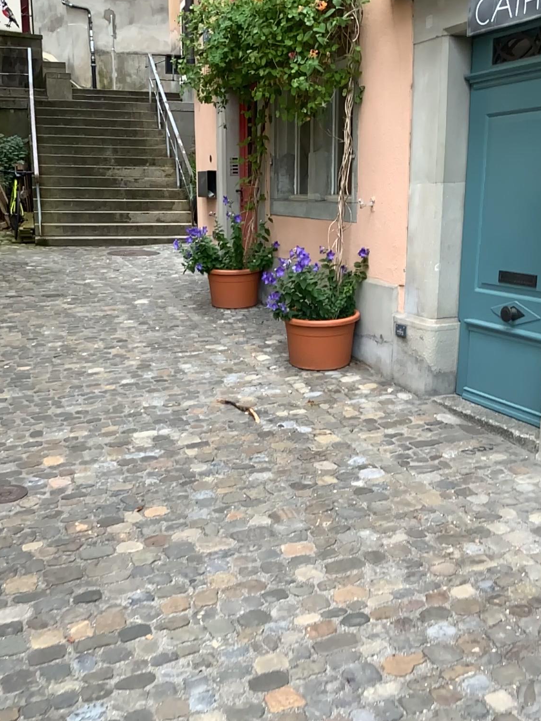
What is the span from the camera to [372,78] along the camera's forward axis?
16.4ft

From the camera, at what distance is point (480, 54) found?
13.7 feet

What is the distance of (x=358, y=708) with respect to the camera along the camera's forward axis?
6.96ft

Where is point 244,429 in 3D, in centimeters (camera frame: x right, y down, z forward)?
(-14, 38, 415)

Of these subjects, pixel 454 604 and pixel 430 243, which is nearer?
pixel 454 604

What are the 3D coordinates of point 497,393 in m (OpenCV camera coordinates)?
(1.27, 0.19, 4.26)

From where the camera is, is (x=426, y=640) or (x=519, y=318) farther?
(x=519, y=318)

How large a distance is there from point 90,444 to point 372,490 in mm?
1505

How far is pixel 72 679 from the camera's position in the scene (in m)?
2.26

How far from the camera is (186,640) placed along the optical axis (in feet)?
7.97

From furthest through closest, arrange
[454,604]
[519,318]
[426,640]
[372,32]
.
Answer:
1. [372,32]
2. [519,318]
3. [454,604]
4. [426,640]

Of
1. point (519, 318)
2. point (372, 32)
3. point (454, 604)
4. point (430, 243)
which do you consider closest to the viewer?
point (454, 604)

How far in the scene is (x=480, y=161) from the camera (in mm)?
4291

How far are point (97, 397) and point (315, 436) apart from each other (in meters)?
1.43

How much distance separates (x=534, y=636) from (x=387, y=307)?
2824mm

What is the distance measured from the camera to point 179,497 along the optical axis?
3.38 metres

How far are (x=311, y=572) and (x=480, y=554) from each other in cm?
66

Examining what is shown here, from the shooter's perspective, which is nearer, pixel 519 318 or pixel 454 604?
pixel 454 604

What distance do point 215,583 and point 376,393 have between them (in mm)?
2227

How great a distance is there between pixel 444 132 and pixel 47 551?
313 centimetres

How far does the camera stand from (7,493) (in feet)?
11.2

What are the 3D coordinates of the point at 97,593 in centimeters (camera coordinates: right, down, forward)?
(-61, 83, 267)

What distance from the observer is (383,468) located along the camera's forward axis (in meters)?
3.65
